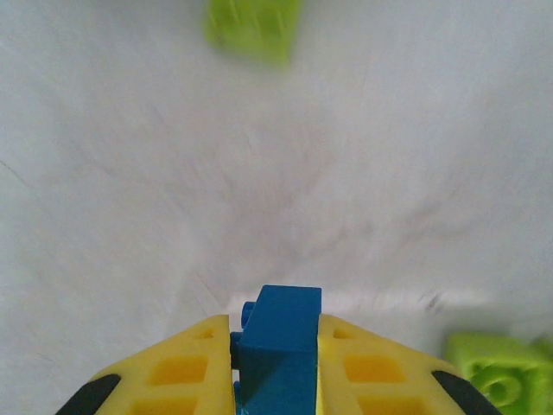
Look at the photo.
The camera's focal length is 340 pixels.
**Question:** Estimate the depth separation of the surface at <327, 218> relative to the blue brick at pixel <281, 333>. Tell me briefly.
**Answer:** The surface at <327, 218> sits 6.1 centimeters further back.

**Question:** how far away is the surface at <225, 296> from the camera in this shot
Tell me briefly.
**Answer:** Somewhere near 15.9 centimeters.

**Question:** What's the camera depth reading for the surface at <23, 254>? Tell me briefly.
**Answer:** Depth: 16.0 centimeters.

**Question:** Could you tell me how far apart the surface at <501, 162> and the blue brick at pixel <281, 333> really are? Tell me briefly.
**Answer:** It's about 11.8 centimeters.

**Question:** Report the depth value at the surface at <425, 193>. Tell me briefly.
**Answer:** Roughly 14.4 centimeters.

